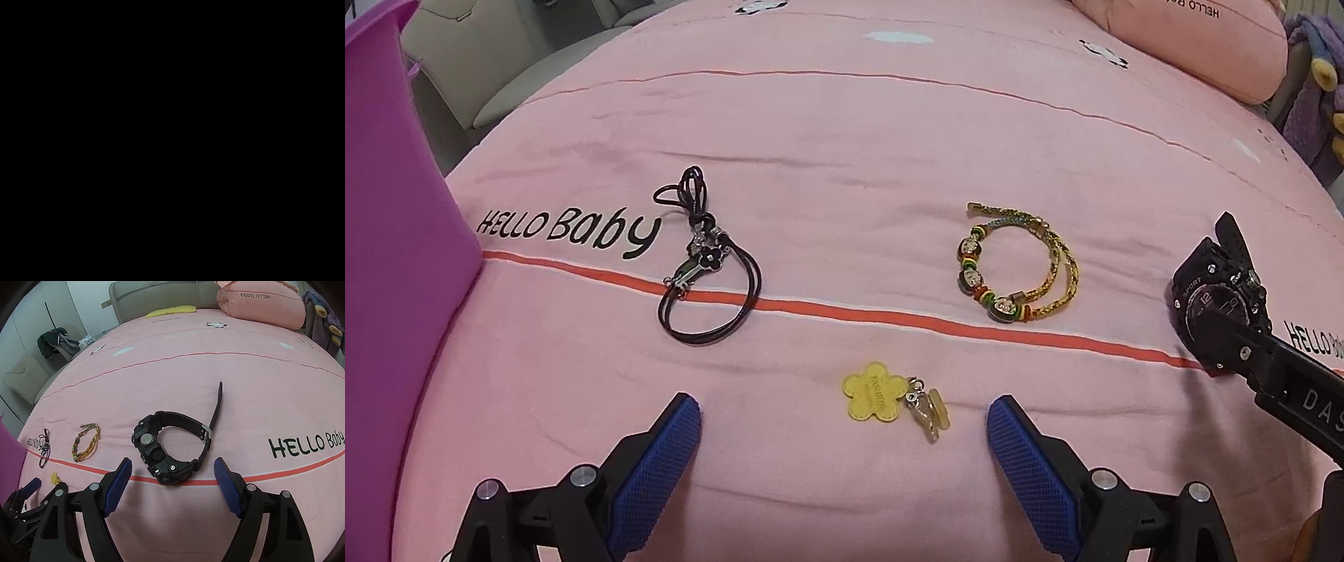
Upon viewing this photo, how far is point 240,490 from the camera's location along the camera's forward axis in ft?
0.226

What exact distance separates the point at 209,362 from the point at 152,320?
89.1 cm

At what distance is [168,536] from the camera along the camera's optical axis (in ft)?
0.272

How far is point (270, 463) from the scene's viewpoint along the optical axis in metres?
0.100

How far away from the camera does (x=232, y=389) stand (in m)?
0.166

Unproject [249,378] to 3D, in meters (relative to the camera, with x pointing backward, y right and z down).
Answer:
(-0.176, 0.123, -0.080)

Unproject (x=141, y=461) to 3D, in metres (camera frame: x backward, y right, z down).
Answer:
(-0.131, -0.033, 0.034)

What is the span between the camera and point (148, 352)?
0.993 feet

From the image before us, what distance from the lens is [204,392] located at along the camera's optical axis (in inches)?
6.74

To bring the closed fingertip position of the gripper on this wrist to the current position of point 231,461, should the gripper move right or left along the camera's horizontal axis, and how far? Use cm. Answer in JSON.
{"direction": "right", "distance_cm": 5.3}

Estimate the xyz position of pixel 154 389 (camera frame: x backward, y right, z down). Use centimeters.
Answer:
(-19.6, -2.9, -5.9)

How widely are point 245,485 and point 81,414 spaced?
0.866ft

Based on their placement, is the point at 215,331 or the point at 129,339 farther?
the point at 129,339

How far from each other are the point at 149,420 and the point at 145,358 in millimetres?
230

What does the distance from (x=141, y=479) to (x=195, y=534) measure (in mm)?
73

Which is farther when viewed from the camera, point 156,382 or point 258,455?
point 156,382

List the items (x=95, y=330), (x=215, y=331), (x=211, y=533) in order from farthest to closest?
(x=95, y=330) > (x=215, y=331) > (x=211, y=533)

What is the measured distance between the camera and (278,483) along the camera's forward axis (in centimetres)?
8.6

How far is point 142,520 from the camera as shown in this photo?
95mm

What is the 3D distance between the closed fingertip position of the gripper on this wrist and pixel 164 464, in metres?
0.039

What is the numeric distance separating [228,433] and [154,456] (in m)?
0.081

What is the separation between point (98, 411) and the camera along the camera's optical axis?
19.5cm

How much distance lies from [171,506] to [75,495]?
0.253ft

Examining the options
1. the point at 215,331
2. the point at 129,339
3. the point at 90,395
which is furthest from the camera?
the point at 129,339

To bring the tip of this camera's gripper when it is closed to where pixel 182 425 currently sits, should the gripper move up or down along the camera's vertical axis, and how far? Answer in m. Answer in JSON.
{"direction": "up", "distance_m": 0.040}

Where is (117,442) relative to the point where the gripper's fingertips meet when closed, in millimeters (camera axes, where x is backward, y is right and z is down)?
(-21, -69, -19)

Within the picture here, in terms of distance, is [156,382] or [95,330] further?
[95,330]
